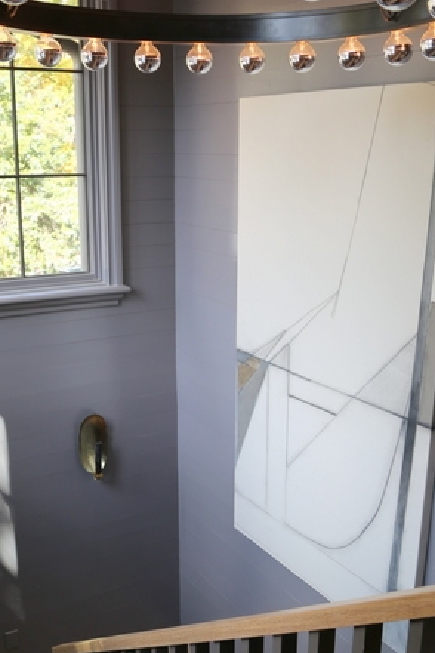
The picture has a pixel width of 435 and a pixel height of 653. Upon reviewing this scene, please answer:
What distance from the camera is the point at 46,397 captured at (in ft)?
13.1

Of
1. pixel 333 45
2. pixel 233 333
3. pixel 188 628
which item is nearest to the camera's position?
pixel 188 628

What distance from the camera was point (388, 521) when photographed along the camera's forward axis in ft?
9.13

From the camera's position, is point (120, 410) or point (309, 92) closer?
point (309, 92)

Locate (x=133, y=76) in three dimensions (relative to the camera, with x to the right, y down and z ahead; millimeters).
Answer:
(-398, -1187, 3966)

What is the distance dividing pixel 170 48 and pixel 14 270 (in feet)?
4.26

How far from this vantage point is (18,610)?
4.11 meters

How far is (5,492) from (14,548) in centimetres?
31

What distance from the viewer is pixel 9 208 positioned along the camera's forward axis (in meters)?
3.86

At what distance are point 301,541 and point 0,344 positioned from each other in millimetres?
1668

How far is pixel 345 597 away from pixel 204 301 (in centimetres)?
160

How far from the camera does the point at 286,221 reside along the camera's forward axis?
3.21m

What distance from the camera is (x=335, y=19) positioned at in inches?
77.1

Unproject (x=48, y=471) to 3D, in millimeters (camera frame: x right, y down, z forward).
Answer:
(-851, 729, 4051)

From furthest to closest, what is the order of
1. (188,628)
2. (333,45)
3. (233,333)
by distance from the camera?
(233,333) → (333,45) → (188,628)

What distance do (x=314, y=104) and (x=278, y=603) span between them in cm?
213

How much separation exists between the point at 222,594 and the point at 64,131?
2.43 meters

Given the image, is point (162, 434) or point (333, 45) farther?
point (162, 434)

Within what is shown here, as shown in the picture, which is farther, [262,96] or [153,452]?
[153,452]

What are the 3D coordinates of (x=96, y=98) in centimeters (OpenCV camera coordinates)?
(-57, -107, 392)

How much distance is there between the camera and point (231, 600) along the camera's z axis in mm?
4017

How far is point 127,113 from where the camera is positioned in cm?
397

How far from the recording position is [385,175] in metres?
2.67
